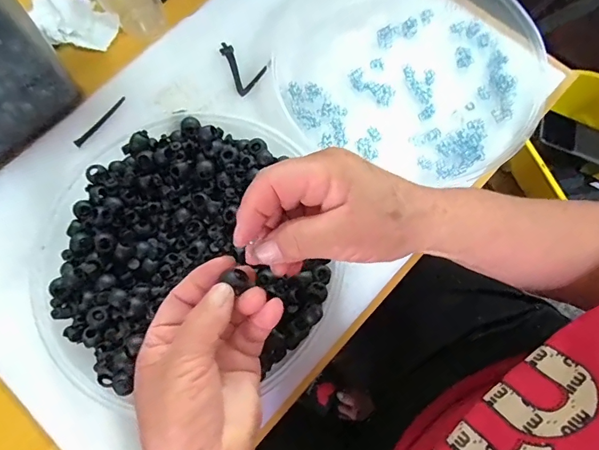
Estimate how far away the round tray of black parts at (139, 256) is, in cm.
33.3
